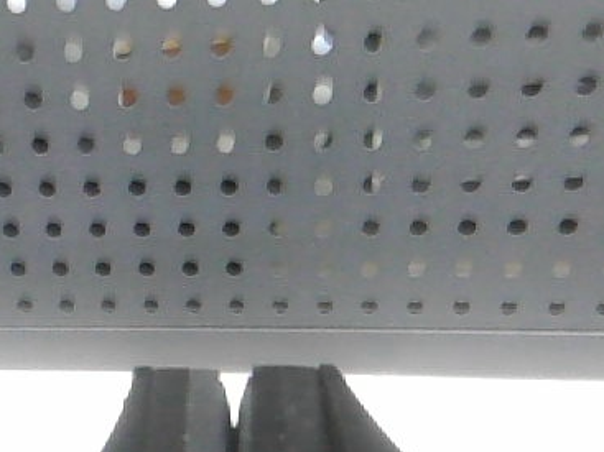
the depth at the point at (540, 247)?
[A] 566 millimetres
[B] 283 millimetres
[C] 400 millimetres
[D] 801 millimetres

B

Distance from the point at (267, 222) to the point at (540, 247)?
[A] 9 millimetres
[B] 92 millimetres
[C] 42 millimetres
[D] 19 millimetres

B

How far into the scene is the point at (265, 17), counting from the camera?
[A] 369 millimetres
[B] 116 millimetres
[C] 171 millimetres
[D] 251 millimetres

D

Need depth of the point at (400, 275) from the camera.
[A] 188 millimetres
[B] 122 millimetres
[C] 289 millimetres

C

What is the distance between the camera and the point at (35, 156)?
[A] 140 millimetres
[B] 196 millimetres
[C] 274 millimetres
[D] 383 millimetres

C

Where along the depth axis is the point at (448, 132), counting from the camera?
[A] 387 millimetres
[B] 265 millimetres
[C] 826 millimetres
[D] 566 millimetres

B

